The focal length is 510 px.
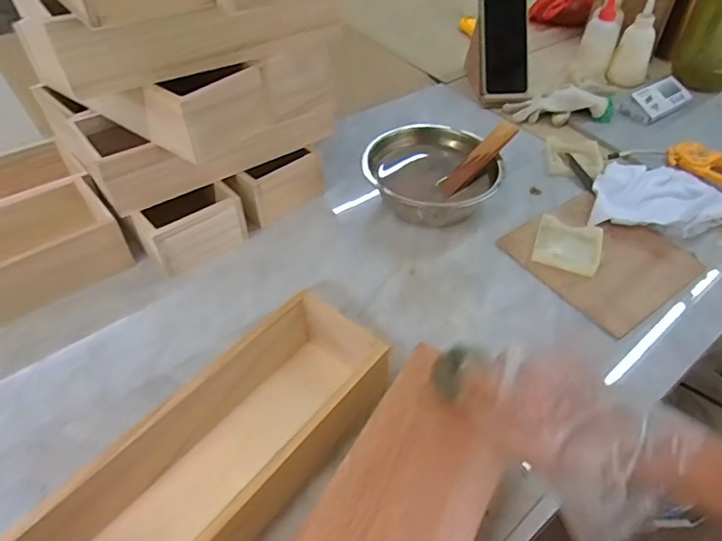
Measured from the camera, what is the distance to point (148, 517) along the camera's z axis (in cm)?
40.0

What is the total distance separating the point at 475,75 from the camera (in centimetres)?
88.6

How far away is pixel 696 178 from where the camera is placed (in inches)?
27.09

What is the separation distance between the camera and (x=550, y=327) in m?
0.521

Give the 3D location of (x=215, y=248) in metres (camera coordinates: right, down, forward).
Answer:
(-0.164, -0.025, 0.597)

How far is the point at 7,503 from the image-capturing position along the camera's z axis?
0.417m

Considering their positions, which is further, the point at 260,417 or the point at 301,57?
the point at 301,57

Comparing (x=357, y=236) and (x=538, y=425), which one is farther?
(x=357, y=236)

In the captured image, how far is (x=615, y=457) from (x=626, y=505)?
0.025m

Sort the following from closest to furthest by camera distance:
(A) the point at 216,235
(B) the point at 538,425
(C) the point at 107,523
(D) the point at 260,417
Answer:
(B) the point at 538,425, (C) the point at 107,523, (D) the point at 260,417, (A) the point at 216,235

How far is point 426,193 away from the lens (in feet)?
2.041

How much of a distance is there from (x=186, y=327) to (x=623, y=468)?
401mm

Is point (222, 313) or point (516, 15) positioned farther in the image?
point (516, 15)

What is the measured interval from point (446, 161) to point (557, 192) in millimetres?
177

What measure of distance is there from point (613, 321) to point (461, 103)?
505 millimetres

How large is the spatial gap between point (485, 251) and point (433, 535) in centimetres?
36.4

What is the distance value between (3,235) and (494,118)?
0.682 meters

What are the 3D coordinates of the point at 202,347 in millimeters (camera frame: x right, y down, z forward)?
(-152, 75, 510)

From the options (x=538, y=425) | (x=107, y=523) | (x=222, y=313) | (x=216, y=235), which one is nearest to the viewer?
(x=538, y=425)

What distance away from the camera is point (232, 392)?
18.39 inches

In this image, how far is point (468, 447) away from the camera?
34.0cm

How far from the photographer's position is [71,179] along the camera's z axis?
61.0 centimetres

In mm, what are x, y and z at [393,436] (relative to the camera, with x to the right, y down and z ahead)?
(24, 118, 361)
